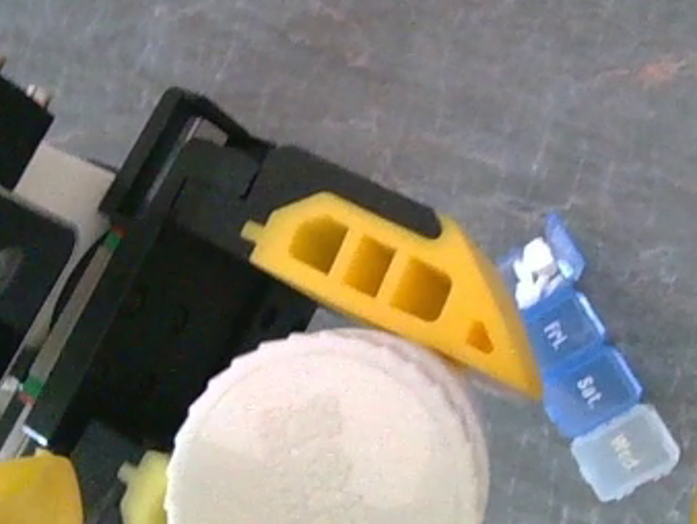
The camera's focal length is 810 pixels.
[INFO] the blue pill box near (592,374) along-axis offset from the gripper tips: 21 cm
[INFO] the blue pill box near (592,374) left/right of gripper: right
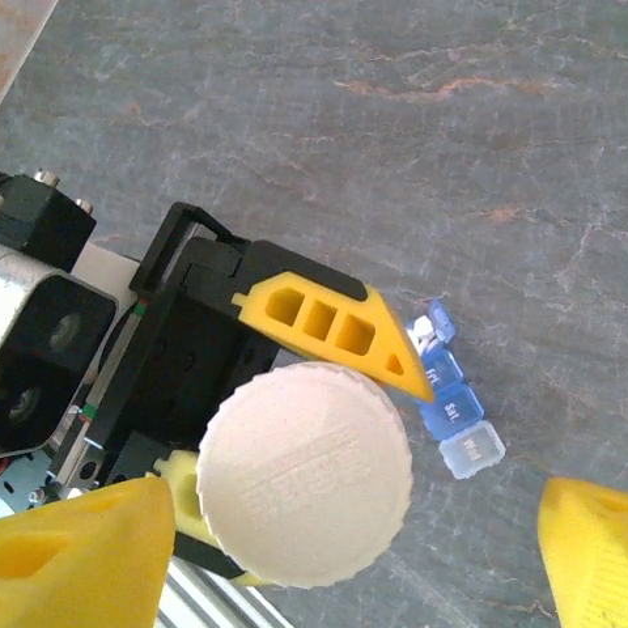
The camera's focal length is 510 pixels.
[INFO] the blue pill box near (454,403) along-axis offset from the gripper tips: 23 cm
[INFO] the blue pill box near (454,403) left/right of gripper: right
